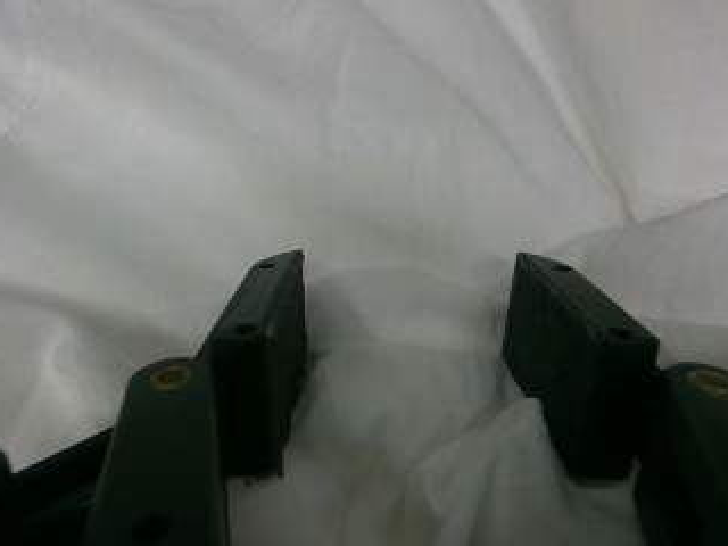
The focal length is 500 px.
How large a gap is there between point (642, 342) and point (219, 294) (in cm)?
11.1

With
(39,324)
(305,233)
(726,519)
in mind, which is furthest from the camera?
(305,233)

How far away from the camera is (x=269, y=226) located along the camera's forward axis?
6.29 inches

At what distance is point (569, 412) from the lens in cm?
8.1

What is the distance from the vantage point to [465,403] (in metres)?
0.11

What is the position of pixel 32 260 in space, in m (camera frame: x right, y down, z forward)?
(-0.100, -0.004, 0.146)

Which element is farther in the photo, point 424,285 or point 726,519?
point 424,285

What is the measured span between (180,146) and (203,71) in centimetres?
2.8

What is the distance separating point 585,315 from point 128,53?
0.17 metres

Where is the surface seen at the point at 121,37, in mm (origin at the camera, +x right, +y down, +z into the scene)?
(-85, -83, 172)

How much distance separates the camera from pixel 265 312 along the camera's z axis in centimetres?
8.1

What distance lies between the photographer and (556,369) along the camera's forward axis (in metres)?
0.09

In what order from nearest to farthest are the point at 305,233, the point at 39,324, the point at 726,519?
the point at 726,519 → the point at 39,324 → the point at 305,233

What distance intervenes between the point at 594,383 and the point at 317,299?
0.09 meters

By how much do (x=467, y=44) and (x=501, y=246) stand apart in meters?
0.07

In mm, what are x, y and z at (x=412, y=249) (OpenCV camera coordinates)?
(15, -7, 155)

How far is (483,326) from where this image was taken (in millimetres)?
137

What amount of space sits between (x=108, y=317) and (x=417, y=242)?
94mm

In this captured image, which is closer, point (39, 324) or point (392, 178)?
point (39, 324)

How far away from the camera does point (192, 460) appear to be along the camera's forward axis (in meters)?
0.06

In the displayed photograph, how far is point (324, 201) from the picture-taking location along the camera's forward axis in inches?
6.36

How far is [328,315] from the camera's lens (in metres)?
0.14
